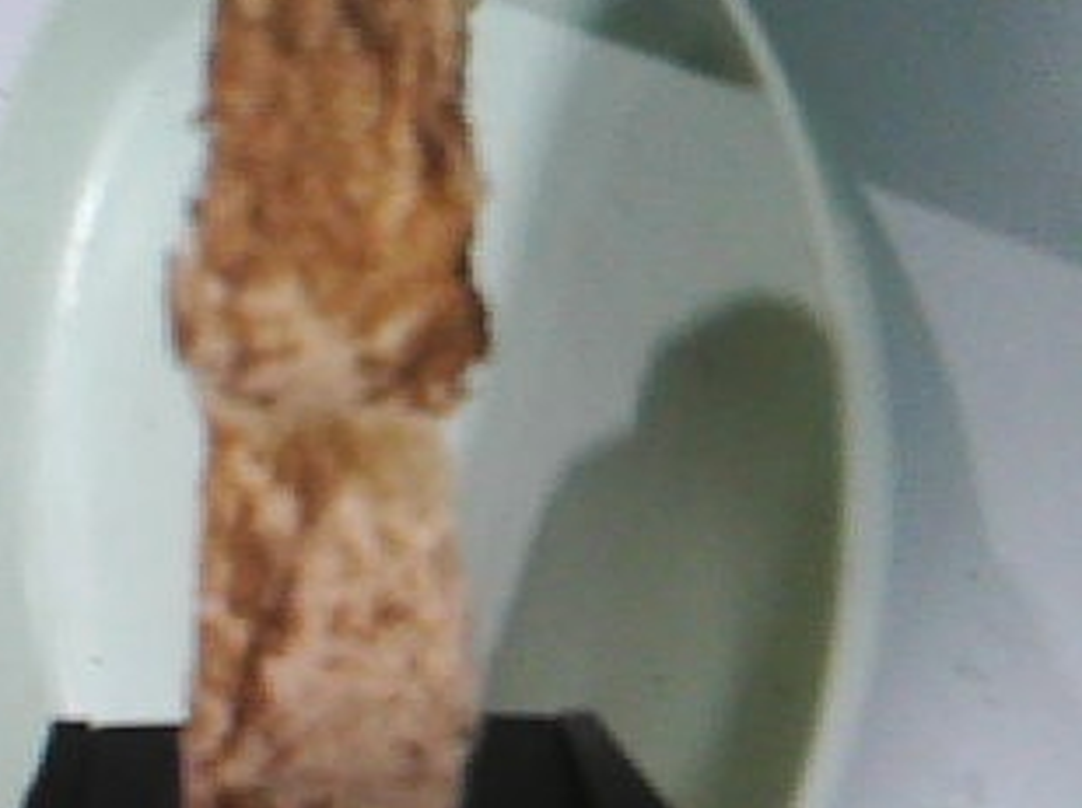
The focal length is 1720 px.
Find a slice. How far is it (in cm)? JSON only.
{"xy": [337, 285], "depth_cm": 8.0}
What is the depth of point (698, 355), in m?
0.200
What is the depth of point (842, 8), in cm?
19.4
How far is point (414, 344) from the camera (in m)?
0.084
